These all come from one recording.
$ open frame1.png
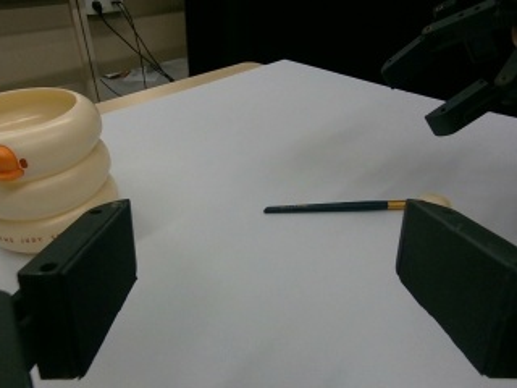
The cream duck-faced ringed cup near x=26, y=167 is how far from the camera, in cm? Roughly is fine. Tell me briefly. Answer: About 21 cm.
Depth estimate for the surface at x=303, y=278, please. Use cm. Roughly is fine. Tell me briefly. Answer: 25 cm.
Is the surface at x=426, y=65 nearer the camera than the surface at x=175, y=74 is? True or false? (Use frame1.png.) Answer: True
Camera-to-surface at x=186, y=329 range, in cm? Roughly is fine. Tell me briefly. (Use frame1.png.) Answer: The camera is 21 cm from the surface at x=186, y=329.
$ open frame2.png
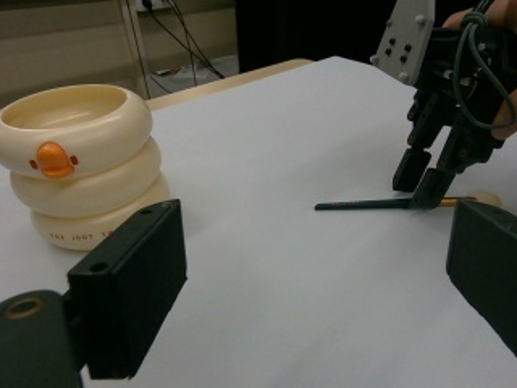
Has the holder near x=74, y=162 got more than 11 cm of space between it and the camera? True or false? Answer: True
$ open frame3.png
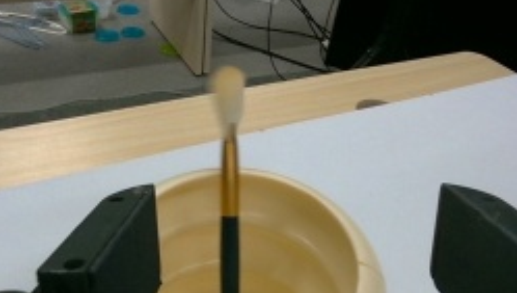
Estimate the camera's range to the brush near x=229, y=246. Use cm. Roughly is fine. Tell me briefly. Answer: I'd say 17 cm.
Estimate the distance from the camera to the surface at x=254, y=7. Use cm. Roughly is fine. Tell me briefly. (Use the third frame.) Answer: Close to 234 cm.
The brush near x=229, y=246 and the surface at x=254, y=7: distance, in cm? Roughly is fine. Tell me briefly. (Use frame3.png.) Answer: About 230 cm, straight-line.
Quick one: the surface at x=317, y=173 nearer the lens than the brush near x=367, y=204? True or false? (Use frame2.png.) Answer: False
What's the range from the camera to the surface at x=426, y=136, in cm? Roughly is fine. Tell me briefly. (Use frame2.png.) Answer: Around 29 cm.
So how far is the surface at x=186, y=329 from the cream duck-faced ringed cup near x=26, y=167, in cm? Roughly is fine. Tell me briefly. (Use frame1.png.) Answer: About 14 cm apart.
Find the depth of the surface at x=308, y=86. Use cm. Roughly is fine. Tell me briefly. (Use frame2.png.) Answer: Maybe 55 cm.
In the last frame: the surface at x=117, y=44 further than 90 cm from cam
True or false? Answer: True
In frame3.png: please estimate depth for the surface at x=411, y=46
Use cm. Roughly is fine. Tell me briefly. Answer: About 140 cm from the camera.
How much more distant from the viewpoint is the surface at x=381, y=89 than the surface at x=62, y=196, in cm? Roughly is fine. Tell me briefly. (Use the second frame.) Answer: The surface at x=381, y=89 is 30 cm farther back.
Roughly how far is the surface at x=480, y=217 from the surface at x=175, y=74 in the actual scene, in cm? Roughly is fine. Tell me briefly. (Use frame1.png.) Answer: Just about 175 cm.
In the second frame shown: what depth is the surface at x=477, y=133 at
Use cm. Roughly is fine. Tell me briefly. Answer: I'd estimate 23 cm.
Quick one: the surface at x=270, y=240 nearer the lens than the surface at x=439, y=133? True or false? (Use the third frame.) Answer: True
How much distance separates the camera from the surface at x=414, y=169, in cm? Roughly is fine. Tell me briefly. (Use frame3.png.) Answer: Maybe 36 cm.
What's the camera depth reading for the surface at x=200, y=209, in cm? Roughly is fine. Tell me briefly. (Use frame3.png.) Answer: Roughly 19 cm from the viewpoint.
